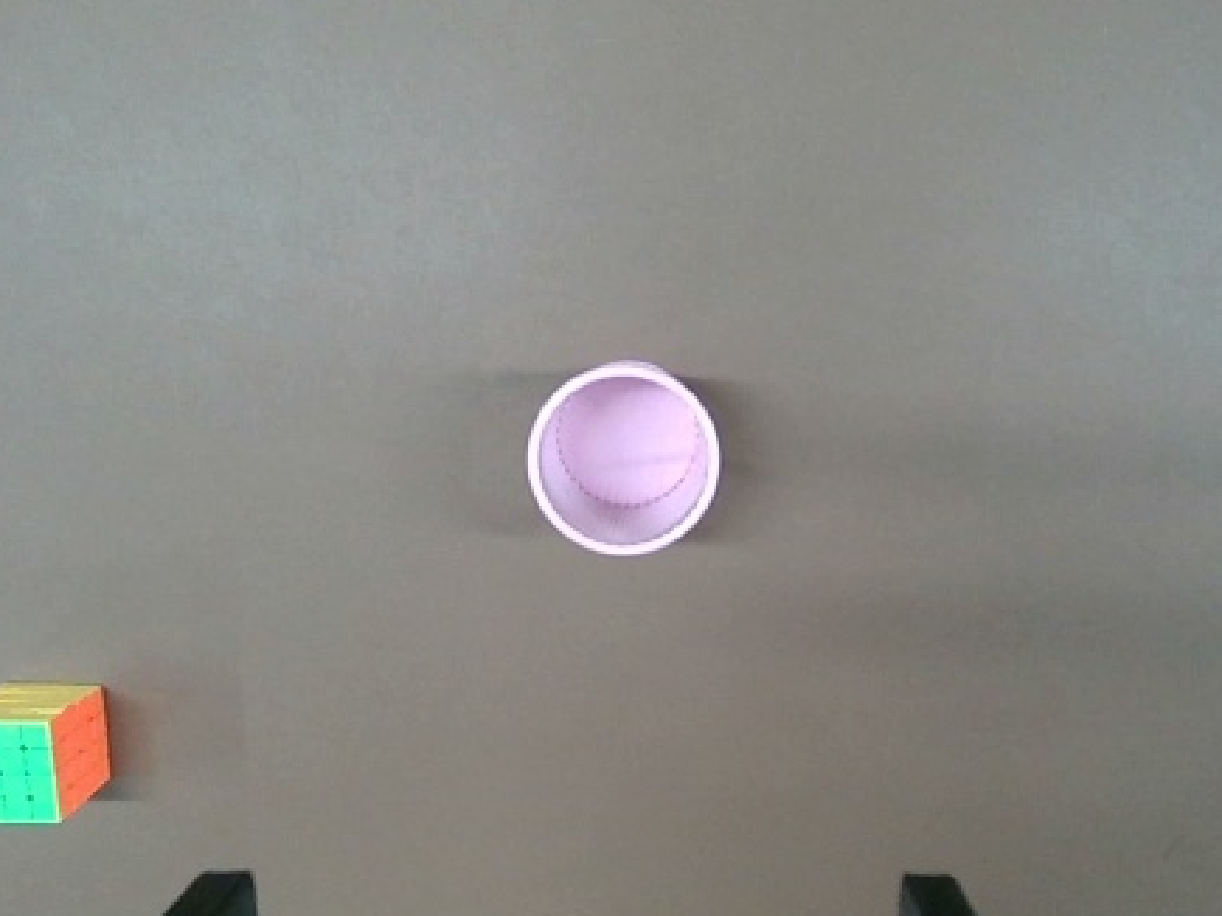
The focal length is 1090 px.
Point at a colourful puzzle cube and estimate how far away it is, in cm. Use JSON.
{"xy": [26, 751], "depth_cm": 58.0}
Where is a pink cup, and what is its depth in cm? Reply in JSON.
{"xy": [625, 450], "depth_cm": 60.2}
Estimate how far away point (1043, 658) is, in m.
0.633
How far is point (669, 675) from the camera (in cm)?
63.5
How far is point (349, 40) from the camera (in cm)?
56.3
